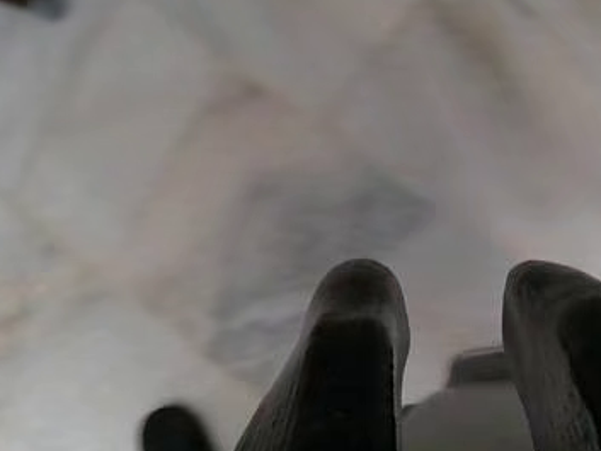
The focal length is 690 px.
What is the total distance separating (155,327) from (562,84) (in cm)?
46.8

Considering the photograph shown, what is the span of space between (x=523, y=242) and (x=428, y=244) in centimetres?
8.9

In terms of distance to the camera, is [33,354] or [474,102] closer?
[474,102]

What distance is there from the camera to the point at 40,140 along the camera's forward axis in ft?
2.73

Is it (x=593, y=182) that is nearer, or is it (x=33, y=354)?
(x=593, y=182)

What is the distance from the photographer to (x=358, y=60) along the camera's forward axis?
70.7 centimetres

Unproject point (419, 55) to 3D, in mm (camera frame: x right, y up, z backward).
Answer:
(119, 169, -677)

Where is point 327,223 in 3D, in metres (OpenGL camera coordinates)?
(0.028, 0.001, -0.678)

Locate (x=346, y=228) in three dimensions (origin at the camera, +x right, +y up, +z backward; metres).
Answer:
(0.046, -0.004, -0.670)

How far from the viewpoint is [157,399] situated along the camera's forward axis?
711 millimetres

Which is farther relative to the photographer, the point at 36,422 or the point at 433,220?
the point at 36,422

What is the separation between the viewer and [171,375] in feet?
2.33

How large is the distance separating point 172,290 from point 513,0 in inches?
17.55

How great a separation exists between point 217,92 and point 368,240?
24.9cm

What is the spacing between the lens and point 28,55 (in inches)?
34.43

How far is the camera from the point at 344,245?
0.67 m

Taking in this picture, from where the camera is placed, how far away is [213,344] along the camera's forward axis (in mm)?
700

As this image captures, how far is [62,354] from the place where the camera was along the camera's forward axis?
0.75 meters

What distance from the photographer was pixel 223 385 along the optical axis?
691mm

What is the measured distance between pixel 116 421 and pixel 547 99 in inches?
21.00

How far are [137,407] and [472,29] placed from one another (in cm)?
50.6
